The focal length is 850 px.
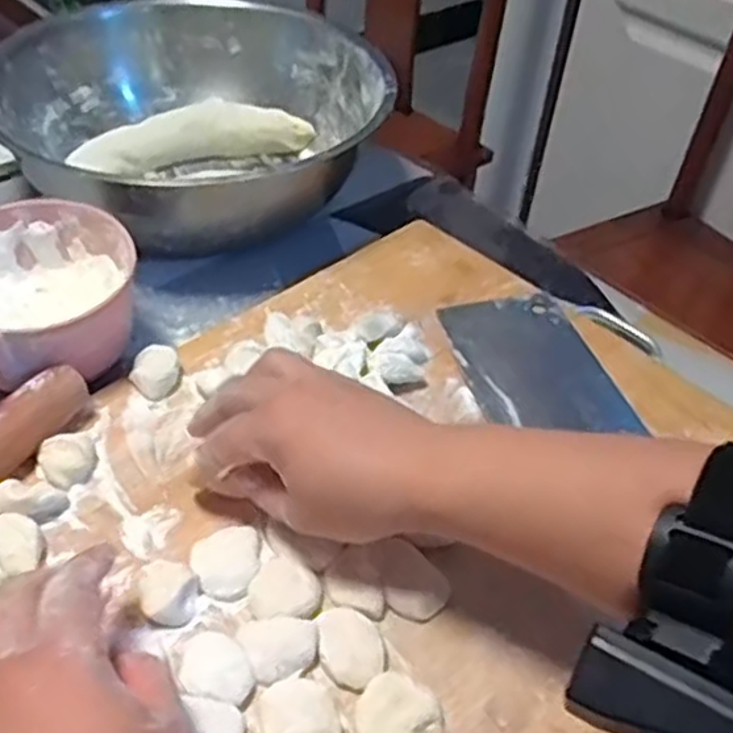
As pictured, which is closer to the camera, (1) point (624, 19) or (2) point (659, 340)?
(2) point (659, 340)

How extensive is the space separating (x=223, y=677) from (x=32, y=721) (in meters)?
0.10

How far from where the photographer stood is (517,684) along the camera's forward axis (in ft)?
1.28

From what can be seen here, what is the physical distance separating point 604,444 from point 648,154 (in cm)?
129.0

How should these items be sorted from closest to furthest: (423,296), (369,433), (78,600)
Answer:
(78,600)
(369,433)
(423,296)

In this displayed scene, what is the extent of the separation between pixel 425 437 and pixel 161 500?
0.16 meters

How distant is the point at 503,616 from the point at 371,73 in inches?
17.83

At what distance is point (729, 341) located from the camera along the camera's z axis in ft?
3.85

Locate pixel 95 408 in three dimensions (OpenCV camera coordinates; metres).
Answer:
(-0.157, 0.024, 0.490)

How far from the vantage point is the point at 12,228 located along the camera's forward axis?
531mm

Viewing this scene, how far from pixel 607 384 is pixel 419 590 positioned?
201 mm

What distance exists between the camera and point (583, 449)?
13.66 inches

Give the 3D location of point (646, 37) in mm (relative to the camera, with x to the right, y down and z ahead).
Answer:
(438, -514, 1340)

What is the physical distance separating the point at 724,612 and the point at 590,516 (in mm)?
57

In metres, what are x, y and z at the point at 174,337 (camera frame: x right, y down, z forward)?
(-0.128, -0.019, 0.565)

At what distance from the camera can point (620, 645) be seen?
312mm

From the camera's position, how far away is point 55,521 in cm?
43.2

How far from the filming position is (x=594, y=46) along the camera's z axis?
1452 mm

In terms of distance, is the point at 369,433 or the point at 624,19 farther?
the point at 624,19

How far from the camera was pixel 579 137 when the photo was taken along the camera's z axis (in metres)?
1.63

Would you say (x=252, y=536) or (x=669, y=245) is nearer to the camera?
(x=252, y=536)

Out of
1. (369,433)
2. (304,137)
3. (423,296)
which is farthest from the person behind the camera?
(304,137)

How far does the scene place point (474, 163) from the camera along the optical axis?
57.35 inches
